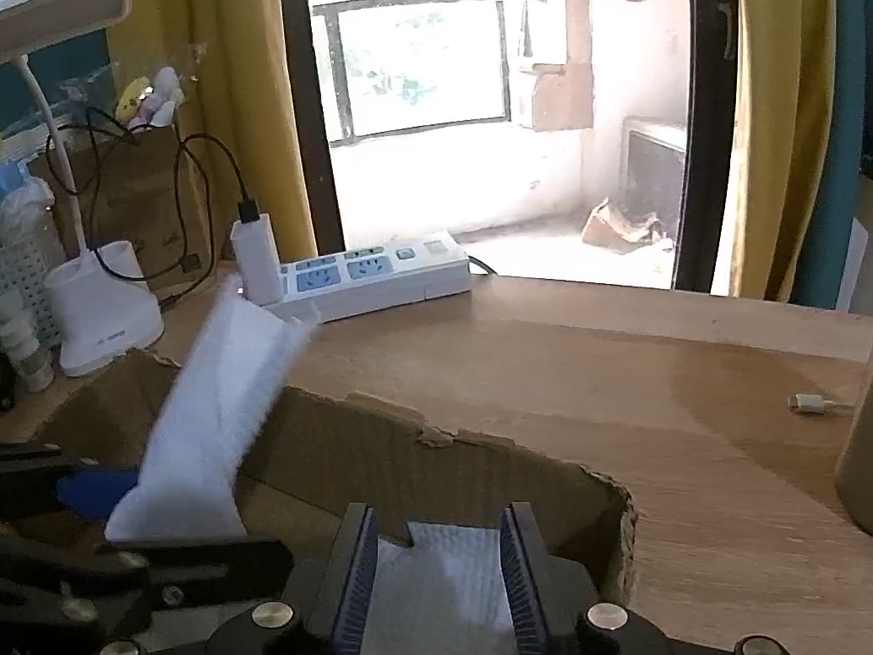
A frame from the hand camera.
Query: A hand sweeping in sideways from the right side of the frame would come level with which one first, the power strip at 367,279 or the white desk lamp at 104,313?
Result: The power strip
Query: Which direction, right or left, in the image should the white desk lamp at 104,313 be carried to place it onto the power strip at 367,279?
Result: Right
